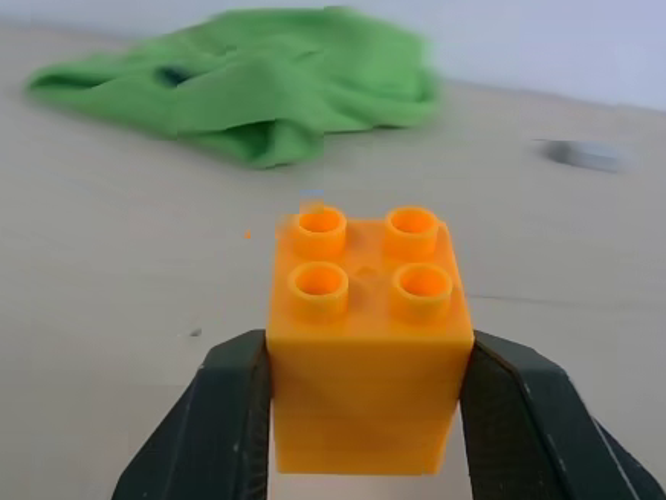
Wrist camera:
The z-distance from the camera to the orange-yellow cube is 88 millimetres.
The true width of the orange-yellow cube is 30 millimetres.
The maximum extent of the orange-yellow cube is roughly 46 millimetres.
